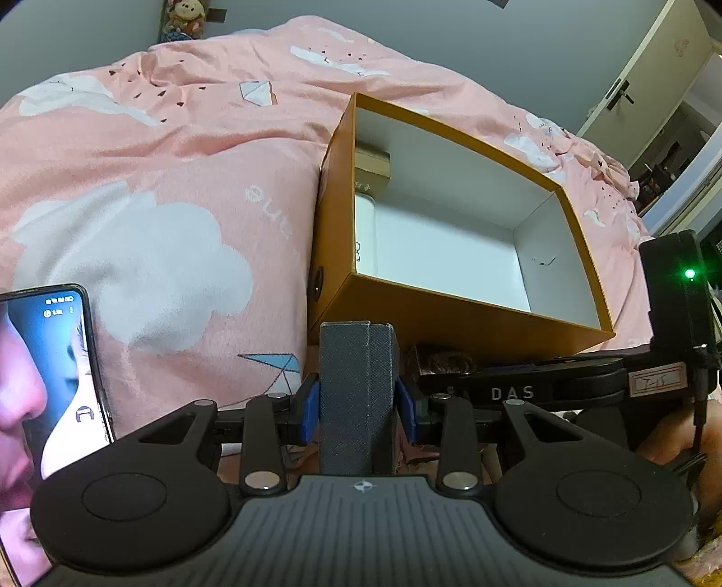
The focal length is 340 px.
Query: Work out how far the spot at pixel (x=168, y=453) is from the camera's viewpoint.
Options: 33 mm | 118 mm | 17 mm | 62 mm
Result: 62 mm
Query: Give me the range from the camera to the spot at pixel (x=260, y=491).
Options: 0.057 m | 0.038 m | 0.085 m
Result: 0.057 m
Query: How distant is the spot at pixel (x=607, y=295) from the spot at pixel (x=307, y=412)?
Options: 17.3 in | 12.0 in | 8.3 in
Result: 17.3 in
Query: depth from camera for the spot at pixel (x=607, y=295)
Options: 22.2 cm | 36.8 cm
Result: 36.8 cm
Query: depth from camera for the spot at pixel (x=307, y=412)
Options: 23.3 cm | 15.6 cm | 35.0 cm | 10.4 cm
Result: 10.4 cm
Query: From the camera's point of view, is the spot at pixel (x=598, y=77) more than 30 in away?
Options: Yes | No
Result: Yes
